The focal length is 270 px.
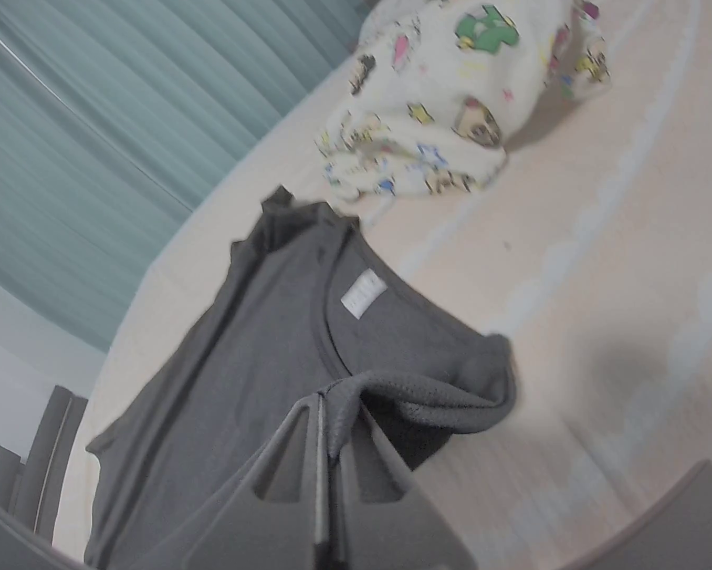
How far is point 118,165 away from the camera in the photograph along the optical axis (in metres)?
1.112

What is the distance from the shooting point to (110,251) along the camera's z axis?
1.389 metres

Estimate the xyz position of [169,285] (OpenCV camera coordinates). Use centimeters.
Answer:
(-48.7, 0.9, 61.6)

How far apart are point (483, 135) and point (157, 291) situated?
865 mm

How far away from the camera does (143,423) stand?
26.3 cm

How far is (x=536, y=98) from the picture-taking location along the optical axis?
140mm

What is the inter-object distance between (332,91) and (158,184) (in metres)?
1.231

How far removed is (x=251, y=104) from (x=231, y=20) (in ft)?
1.559

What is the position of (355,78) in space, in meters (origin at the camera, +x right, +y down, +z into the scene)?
(0.005, -0.213, 0.237)

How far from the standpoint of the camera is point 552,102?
0.168 metres

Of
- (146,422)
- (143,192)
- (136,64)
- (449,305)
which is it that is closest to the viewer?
(449,305)

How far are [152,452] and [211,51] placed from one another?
164.8 centimetres

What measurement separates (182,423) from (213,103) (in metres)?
1.542

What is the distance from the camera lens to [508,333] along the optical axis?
129 mm

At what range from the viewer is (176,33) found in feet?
2.739

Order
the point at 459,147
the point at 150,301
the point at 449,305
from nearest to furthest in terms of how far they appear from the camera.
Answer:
the point at 449,305
the point at 459,147
the point at 150,301

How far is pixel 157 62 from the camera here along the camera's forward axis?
88.5 cm

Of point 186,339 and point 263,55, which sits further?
point 263,55

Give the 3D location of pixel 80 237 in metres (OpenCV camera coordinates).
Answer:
(-1.827, -0.275, 1.242)

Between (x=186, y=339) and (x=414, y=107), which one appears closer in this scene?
(x=414, y=107)

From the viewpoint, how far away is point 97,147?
1003 mm

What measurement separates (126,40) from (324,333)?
176.6 centimetres

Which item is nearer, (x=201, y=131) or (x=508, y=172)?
(x=508, y=172)
